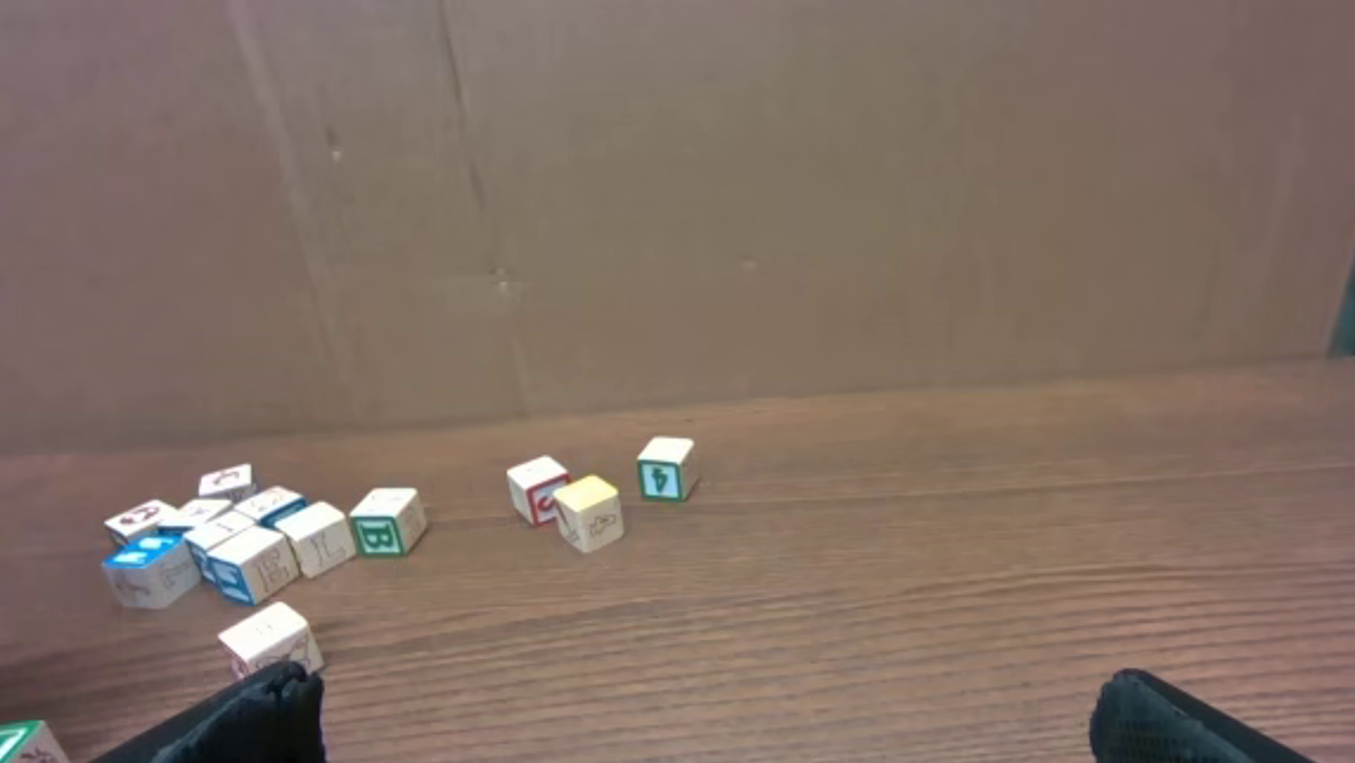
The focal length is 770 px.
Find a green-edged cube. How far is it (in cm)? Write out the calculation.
Location: (669, 458)
Edges: (668, 439), (668, 501)
Apparent span = 501 − 439 = 62 px
True span ≈ 4.0 cm
Depth = focal length × true span / apparent span = 770 × 4.0 / 62 = 49.7 cm
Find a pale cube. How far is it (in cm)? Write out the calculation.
Location: (316, 529)
Edges: (305, 511), (333, 566)
Apparent span = √((333 − 305)² + (566 − 511)²) = 62 px
True span ≈ 3.7 cm
Depth = focal length × true span / apparent span = 770 × 3.7 / 62 = 46.0 cm
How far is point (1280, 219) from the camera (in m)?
0.57
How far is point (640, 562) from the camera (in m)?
0.44
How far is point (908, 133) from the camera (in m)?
0.55
